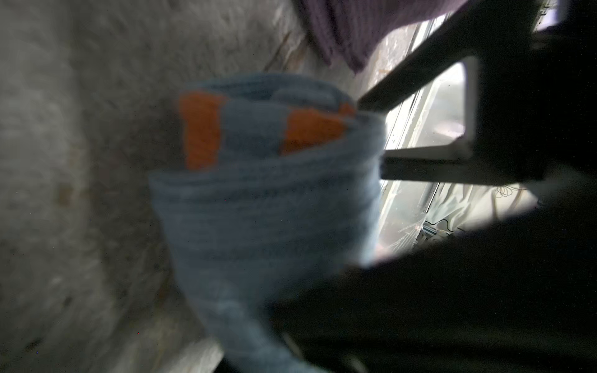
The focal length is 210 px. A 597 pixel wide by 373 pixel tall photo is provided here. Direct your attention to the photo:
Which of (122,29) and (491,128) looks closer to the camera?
(122,29)

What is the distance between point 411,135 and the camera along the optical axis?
0.19m

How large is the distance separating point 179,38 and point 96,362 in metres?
0.08

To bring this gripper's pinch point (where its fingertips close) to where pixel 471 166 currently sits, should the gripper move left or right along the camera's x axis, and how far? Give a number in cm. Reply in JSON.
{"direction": "right", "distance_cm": 6.8}

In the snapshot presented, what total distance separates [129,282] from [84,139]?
1.40 inches

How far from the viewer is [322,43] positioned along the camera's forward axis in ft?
0.23

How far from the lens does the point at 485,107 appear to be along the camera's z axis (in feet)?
0.23

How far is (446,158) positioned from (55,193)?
110 millimetres

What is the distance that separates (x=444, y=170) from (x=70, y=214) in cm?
11.0

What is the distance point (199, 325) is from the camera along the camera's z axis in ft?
0.26

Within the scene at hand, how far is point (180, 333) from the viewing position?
0.07 meters

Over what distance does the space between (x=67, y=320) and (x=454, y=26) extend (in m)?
0.12

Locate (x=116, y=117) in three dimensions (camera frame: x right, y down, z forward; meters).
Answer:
(-0.034, -0.011, 0.041)

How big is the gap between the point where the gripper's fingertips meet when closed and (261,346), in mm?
43

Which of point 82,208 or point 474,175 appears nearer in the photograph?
point 82,208

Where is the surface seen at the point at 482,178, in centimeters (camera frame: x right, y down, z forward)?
(7.2, 0.1, 8.0)

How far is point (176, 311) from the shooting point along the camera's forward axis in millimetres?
68

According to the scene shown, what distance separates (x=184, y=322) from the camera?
73 mm

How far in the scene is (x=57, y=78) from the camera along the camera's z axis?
0.111 ft

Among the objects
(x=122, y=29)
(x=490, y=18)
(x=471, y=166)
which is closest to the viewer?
(x=122, y=29)

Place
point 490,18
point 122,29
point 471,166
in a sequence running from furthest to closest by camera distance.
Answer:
point 471,166
point 490,18
point 122,29

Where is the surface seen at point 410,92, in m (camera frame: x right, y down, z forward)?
(0.040, -0.026, 0.071)

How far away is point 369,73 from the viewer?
0.342 ft

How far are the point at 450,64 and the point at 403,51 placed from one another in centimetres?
7.2

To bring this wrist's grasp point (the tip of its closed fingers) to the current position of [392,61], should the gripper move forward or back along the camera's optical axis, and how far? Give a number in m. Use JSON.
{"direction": "forward", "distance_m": 0.024}

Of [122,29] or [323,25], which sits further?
[323,25]

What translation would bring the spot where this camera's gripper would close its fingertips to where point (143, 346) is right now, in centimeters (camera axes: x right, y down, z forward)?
(-4.5, -0.2, -3.0)
